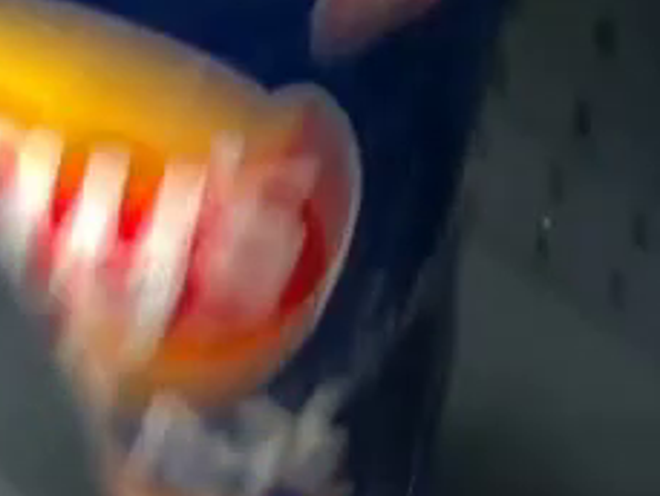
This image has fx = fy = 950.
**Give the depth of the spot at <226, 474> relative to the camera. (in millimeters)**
111 mm

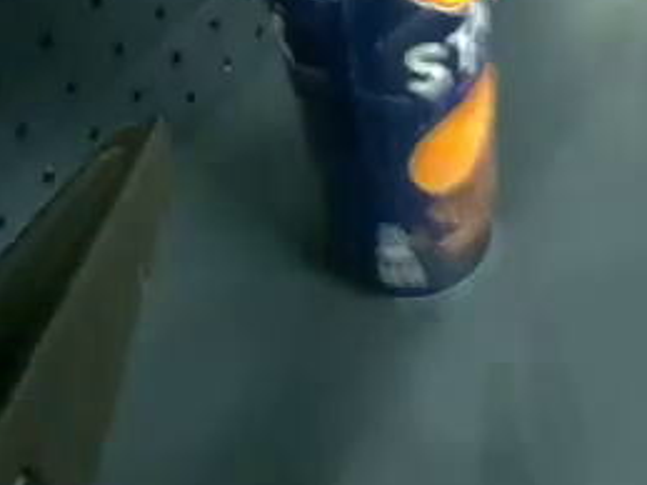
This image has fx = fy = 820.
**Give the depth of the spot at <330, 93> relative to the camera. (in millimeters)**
233 mm

